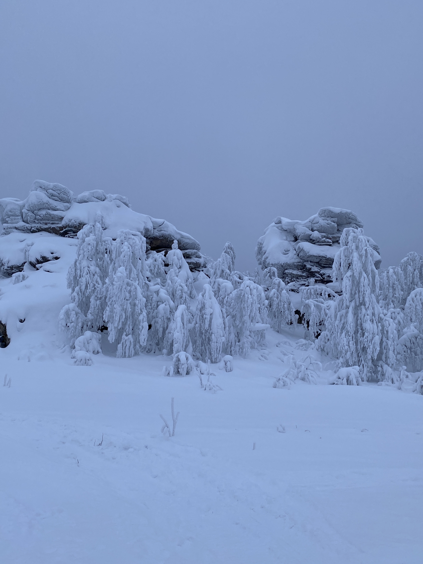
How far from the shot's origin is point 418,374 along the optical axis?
43.1 feet

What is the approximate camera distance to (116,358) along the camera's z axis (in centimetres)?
1340

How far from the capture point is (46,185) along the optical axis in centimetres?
2491

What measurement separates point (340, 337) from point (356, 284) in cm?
265

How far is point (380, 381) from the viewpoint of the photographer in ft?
44.4

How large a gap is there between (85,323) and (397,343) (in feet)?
50.0

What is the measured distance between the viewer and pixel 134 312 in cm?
1416

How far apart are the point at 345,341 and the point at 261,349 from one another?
5707 millimetres

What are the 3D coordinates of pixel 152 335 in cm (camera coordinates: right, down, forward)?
(-305, 278, 1545)

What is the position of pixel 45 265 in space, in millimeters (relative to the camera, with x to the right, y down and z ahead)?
(-10824, -1106, 19422)

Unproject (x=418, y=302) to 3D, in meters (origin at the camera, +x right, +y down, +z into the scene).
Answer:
(11.40, 1.15, 16.34)

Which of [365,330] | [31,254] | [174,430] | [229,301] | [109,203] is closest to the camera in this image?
[174,430]

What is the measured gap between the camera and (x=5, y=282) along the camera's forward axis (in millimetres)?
19875

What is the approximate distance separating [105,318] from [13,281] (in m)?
9.37

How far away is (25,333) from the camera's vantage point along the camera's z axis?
14.3 meters

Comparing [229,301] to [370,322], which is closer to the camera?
[370,322]

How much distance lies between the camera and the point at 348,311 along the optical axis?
14.2m

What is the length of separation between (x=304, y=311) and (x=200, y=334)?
1065cm

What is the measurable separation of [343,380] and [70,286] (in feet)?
43.2

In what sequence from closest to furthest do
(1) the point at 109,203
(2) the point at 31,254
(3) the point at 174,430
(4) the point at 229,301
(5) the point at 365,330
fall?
(3) the point at 174,430
(5) the point at 365,330
(4) the point at 229,301
(2) the point at 31,254
(1) the point at 109,203

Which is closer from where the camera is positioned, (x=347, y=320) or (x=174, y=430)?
(x=174, y=430)

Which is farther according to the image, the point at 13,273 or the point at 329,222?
the point at 329,222

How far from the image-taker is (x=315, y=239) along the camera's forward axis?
2817 centimetres
